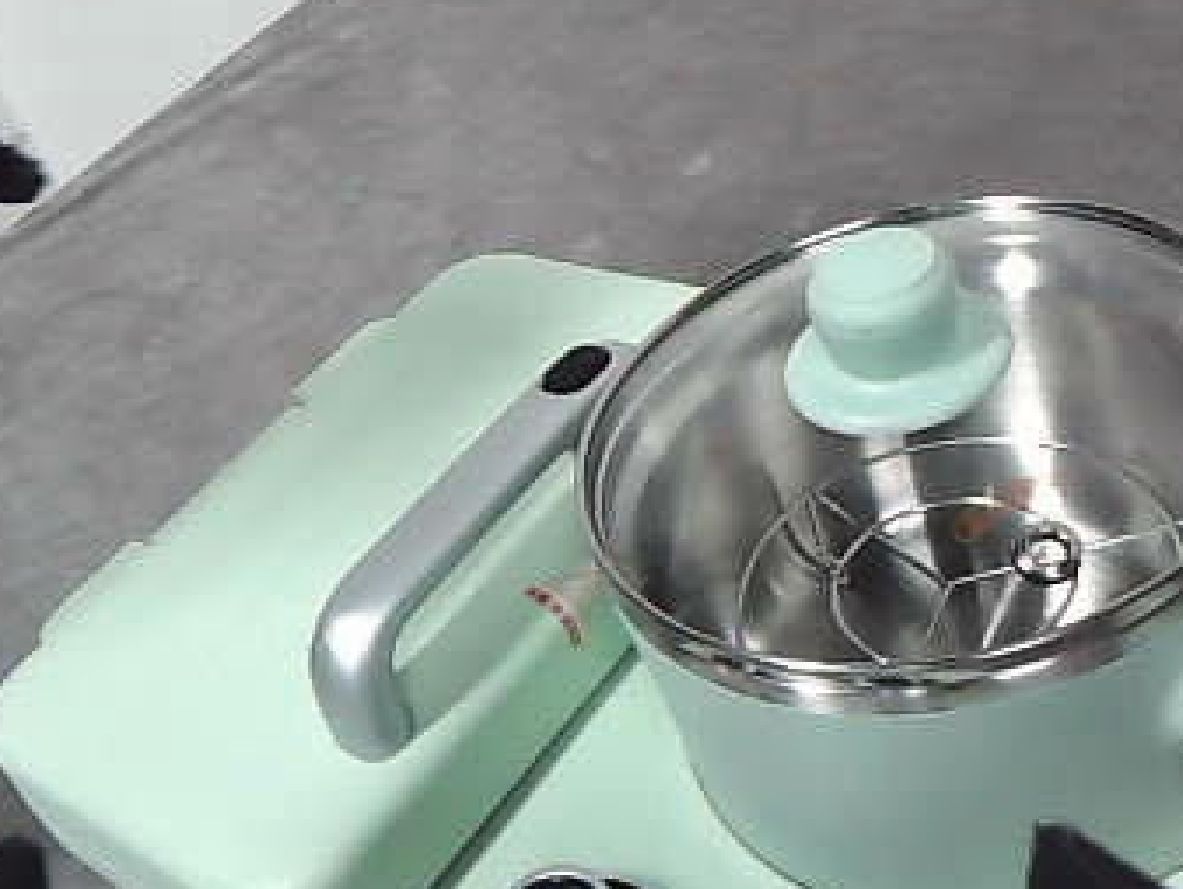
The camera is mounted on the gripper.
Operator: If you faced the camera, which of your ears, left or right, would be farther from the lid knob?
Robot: Right
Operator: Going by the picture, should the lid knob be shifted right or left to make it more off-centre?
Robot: Right
